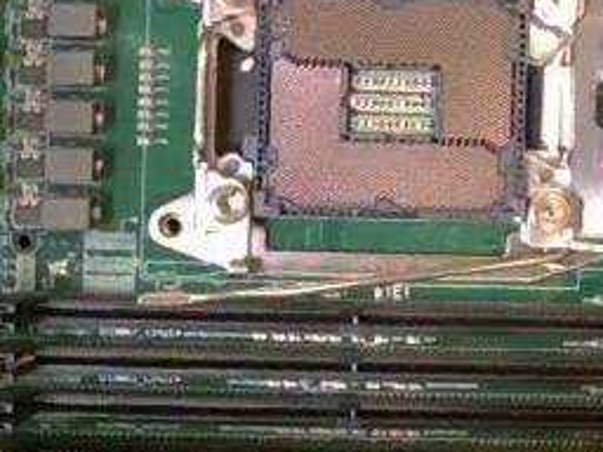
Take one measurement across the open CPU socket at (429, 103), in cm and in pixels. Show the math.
Actual size ≈ 8.4 cm
Edges: (200, 97), (591, 108)
Size in pixels = √((591 − 200)² + (108 − 97)²) = 391 px
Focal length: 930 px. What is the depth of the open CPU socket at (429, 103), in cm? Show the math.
Distance = focal length × actual size / size in pixels = 930 × 8.4 / 391 = 20.0 cm
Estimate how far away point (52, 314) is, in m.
0.199
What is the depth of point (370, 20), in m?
0.204
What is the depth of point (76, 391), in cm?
20.1
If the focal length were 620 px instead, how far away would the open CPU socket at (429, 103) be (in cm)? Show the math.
Distance = focal length × actual size / size in pixels = 620 × 8.4 / 391 = 13.3 cm
